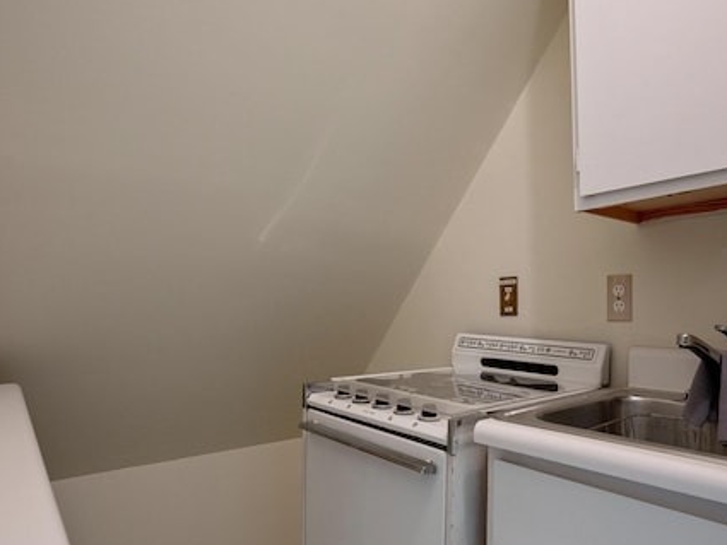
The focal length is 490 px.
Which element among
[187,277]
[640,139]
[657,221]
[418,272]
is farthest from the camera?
[418,272]

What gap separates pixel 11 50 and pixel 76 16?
0.48 feet

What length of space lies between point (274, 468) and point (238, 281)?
110 centimetres

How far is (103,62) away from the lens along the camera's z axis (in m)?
1.16

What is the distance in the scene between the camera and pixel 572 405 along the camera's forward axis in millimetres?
1186

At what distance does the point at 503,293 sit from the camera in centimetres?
181

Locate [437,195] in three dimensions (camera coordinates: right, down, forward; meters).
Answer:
(0.29, -0.30, 1.91)

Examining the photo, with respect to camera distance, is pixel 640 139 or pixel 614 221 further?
pixel 614 221

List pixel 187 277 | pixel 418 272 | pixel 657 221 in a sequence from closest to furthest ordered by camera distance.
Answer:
pixel 657 221, pixel 187 277, pixel 418 272

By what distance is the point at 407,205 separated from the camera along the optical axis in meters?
1.87

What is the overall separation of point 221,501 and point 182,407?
549mm

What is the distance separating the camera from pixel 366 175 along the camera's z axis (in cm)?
168

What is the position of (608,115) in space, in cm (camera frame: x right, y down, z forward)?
(58, -37, 115)

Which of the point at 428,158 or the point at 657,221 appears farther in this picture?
the point at 428,158

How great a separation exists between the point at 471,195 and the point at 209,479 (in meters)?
1.66

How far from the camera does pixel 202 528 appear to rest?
2.15 m

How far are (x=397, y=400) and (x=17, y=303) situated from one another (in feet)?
3.56

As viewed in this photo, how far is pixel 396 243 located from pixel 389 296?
310 millimetres

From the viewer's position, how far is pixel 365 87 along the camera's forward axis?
1.47m

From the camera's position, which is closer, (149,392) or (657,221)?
(657,221)

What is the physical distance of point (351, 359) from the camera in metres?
2.38

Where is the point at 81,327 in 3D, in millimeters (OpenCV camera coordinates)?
(-862, 172, 1568)

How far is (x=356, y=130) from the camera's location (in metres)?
1.55
